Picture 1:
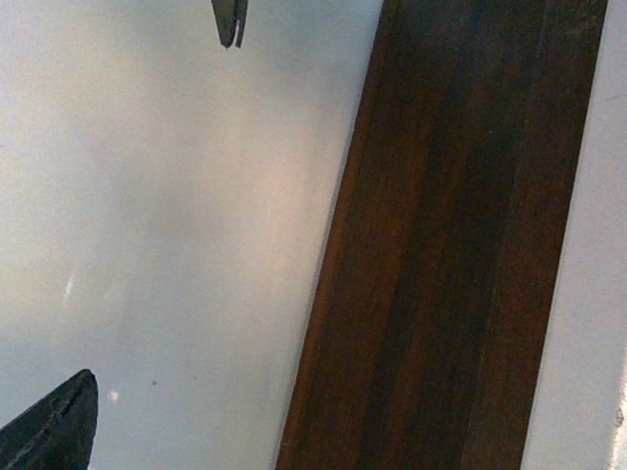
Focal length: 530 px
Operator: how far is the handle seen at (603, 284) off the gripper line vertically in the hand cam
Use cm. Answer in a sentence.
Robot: The tool-frame vertical offset from the gripper line to the handle seen at (603, 284) comes out to 2.8 cm up.
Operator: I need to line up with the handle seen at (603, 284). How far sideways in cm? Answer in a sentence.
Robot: I need to move sideways to line up with the handle seen at (603, 284), and the move is 4.3 cm to the right.
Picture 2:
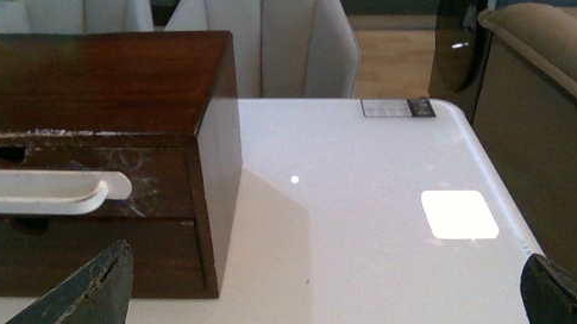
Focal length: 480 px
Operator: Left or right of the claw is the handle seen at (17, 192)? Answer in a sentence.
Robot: To center on the handle seen at (17, 192), the arm must translate left.
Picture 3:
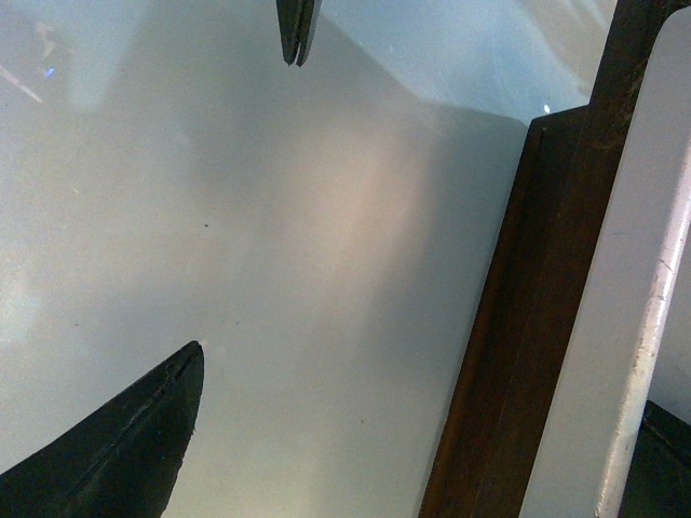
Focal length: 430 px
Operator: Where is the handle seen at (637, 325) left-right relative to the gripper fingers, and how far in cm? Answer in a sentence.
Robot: The lateral move that lines the hand up with the handle seen at (637, 325) is 4.8 cm to the right.
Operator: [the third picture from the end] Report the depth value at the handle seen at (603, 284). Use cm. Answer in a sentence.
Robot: The distance from the camera to the handle seen at (603, 284) is 8.0 cm.
